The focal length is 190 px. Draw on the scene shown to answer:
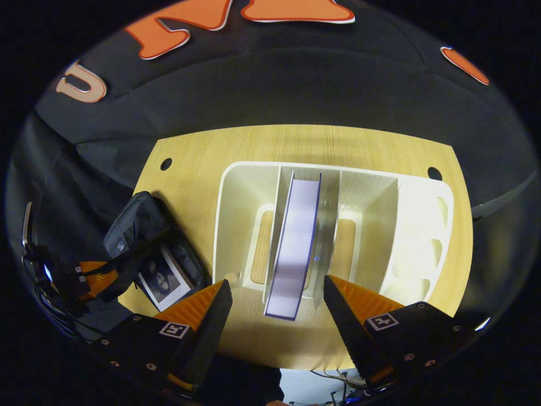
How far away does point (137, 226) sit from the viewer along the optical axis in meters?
0.386

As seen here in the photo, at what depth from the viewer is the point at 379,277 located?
0.656ft

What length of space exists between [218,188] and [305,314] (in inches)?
16.01

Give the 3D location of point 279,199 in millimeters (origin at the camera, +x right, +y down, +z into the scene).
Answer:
(11, -5, 234)

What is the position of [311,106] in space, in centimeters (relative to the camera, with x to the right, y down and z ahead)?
(9.1, -24.2, 34.1)

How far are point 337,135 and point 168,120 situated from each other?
1.617 feet

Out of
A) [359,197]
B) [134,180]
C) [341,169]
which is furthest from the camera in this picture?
[134,180]

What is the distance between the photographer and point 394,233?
0.189 m

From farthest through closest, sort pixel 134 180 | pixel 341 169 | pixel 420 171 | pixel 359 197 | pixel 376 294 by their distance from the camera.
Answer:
pixel 134 180 → pixel 420 171 → pixel 359 197 → pixel 341 169 → pixel 376 294

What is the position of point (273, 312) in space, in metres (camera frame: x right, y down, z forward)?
(0.003, 0.113, 0.137)

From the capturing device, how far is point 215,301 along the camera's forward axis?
0.340 feet

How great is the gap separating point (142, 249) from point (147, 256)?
0.207 feet

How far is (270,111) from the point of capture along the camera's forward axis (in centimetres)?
38.8

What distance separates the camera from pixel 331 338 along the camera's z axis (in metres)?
0.275

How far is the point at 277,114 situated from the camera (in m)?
0.397

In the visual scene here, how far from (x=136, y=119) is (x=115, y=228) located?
0.393 meters

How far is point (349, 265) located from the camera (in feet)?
1.070

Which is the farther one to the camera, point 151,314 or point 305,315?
point 151,314

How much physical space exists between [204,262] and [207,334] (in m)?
0.365

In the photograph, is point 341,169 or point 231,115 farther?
point 231,115

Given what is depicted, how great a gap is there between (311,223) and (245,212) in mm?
197

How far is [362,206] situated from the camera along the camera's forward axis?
12.25 inches
